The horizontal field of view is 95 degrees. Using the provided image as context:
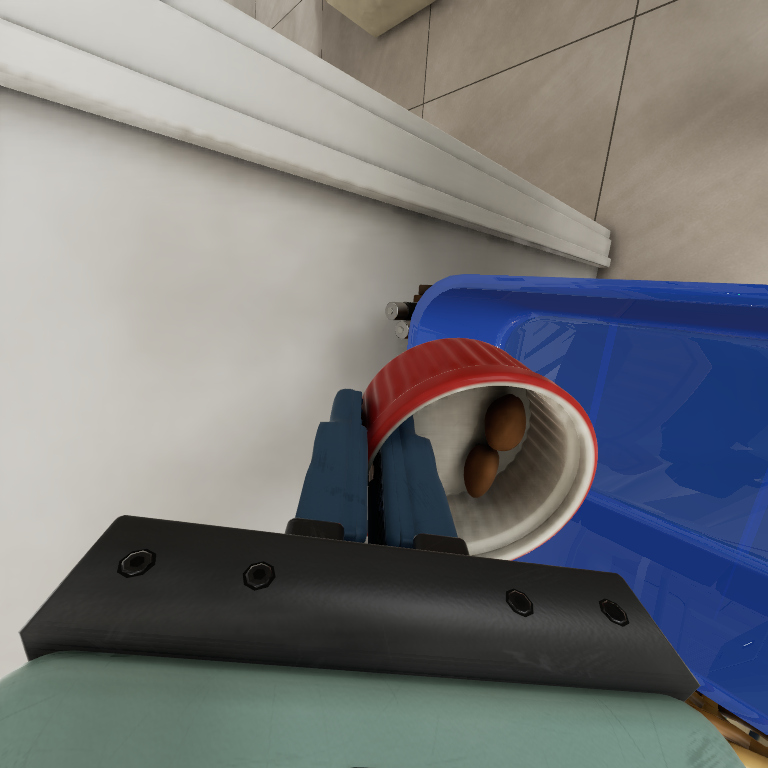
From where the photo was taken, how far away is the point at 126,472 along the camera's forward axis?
26.0 centimetres

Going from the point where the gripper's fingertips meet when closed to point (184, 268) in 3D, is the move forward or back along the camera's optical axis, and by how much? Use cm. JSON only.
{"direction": "forward", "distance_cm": 10.4}

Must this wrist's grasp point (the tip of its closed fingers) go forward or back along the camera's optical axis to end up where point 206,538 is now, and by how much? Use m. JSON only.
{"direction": "back", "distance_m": 0.094}

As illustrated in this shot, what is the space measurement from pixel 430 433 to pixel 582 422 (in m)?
0.063

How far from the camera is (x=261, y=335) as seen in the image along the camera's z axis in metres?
0.309

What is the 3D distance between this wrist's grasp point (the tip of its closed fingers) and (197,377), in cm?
19.2

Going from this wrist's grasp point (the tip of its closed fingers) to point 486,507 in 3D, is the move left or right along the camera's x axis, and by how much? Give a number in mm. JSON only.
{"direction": "right", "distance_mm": 55}

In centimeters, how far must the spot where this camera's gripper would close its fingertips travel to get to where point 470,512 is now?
6.6

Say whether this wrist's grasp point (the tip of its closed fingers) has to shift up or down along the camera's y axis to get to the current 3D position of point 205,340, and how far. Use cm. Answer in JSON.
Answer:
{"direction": "up", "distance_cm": 5.1}

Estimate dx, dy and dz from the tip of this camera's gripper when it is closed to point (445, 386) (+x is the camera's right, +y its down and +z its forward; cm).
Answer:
(2.6, -1.5, -4.5)

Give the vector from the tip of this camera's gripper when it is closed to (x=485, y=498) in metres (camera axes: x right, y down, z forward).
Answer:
(0.056, 0.039, 0.017)

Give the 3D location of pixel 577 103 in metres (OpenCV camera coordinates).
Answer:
(0.487, -0.705, 0.882)

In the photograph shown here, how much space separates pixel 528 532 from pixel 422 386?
8.6cm

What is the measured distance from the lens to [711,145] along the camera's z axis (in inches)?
28.59

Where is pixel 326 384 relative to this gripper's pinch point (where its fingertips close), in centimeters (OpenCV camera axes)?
(-5.4, -1.6, 22.0)

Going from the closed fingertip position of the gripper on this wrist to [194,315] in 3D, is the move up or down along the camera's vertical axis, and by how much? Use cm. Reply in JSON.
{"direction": "up", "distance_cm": 6.9}

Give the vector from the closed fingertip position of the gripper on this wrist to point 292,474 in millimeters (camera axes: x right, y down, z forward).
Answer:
(-89, 79, 215)

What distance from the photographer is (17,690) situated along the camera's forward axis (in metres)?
0.037

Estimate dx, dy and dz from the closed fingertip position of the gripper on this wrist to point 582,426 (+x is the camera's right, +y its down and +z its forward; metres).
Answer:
(0.074, -0.002, -0.033)
